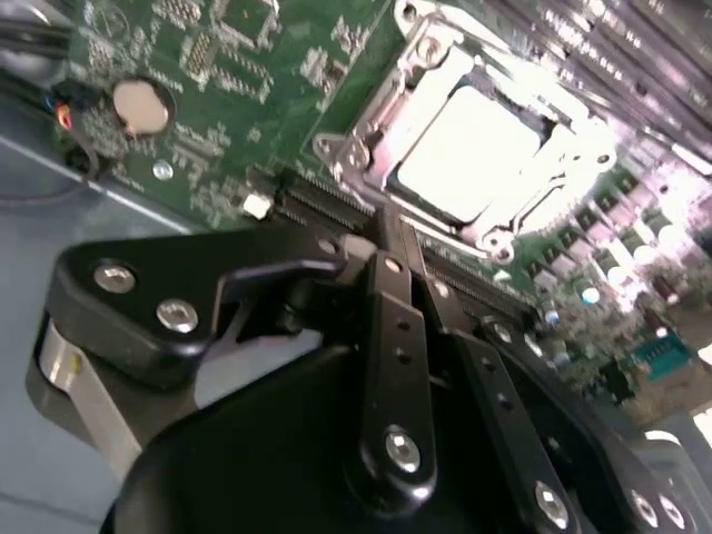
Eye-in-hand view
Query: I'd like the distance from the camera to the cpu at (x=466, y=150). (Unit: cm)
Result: Approximately 16.5 cm.
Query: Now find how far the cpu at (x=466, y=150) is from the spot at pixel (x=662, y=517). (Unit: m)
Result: Approximately 0.124 m.
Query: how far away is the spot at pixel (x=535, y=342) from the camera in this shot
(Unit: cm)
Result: Approximately 21.3 cm.
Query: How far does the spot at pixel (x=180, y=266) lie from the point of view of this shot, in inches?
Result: Approximately 3.2 in.
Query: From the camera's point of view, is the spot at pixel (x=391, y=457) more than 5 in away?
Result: No.
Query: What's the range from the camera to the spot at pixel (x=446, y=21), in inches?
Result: Approximately 5.7 in.
